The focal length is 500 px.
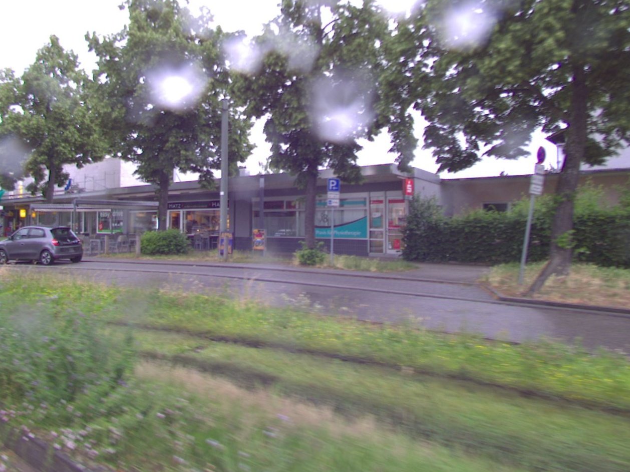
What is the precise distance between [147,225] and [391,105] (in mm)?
25690

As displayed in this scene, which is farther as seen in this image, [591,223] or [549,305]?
[591,223]

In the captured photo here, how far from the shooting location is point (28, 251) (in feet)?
61.0

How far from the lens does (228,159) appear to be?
857 inches

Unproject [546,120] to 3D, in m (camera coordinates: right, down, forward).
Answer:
(7.44, -3.65, 16.87)

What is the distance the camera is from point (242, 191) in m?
26.9

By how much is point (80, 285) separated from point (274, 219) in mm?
20942

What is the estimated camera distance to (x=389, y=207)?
22.5 metres

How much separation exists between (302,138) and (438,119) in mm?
4277

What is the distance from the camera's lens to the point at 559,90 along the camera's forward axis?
16.7m

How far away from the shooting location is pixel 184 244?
75.3 feet

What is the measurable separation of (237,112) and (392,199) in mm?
7883

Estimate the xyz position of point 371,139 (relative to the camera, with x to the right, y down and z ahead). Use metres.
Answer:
(2.10, -3.57, 19.06)

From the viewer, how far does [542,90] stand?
545 inches

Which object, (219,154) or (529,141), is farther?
(219,154)

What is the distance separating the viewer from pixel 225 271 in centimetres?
1672

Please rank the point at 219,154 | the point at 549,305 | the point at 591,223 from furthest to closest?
the point at 219,154
the point at 591,223
the point at 549,305

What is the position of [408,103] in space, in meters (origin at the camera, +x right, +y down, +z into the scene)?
(2.63, -3.69, 14.49)

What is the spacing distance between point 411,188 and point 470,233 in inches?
131

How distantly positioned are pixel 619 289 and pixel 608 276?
72.5 inches

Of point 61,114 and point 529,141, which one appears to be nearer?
point 529,141

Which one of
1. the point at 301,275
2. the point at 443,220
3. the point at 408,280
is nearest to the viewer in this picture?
the point at 408,280

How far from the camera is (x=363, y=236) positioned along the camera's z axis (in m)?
23.2
